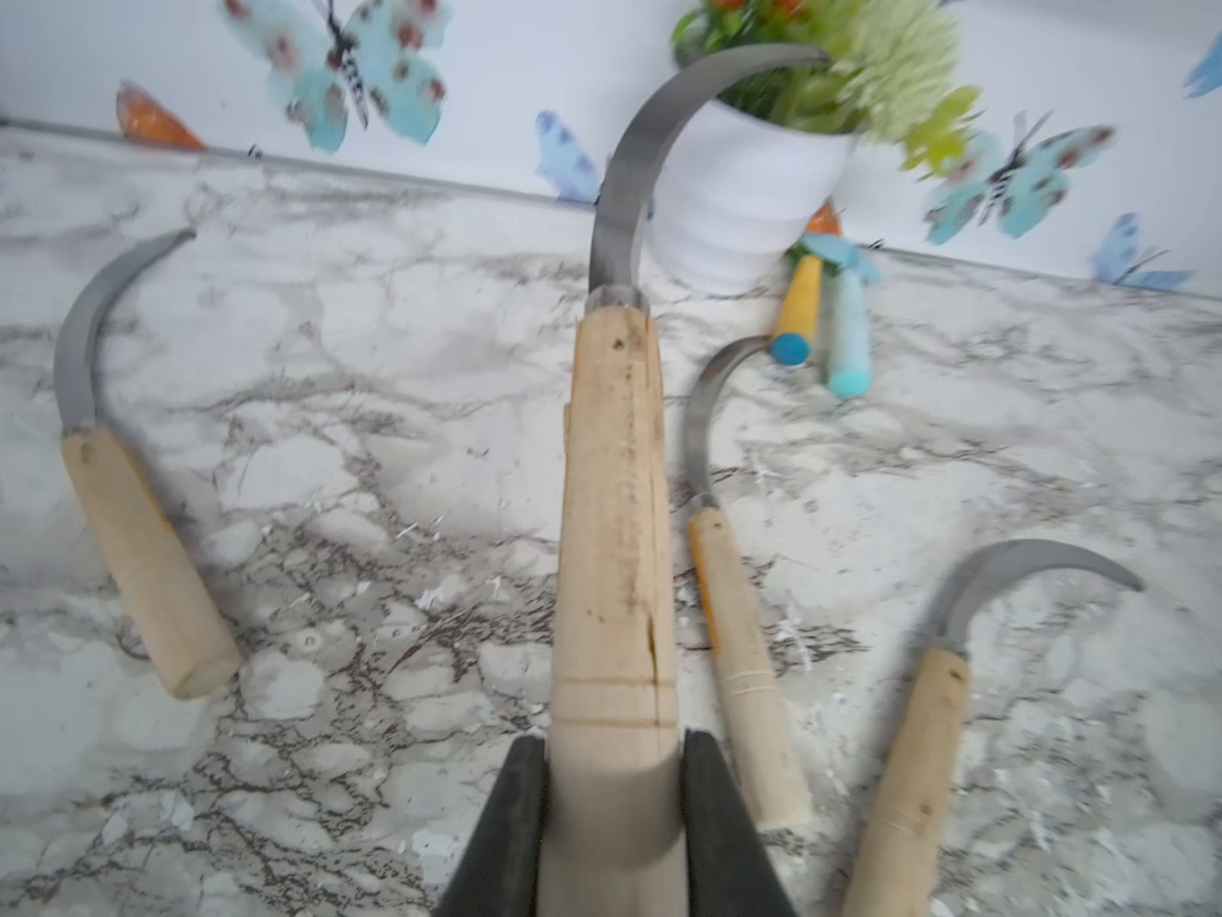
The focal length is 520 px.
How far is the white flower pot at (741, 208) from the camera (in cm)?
30.0
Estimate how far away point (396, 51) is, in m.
0.362
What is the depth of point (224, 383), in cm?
27.3
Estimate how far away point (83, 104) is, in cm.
37.8
